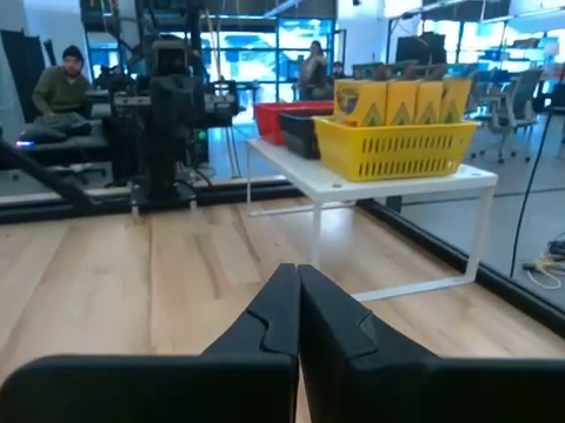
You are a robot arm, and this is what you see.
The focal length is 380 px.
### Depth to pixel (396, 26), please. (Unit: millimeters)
4196

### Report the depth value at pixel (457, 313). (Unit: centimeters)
42.1

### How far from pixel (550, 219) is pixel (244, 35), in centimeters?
319.5

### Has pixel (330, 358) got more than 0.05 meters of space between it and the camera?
yes

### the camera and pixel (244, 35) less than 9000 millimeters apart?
yes

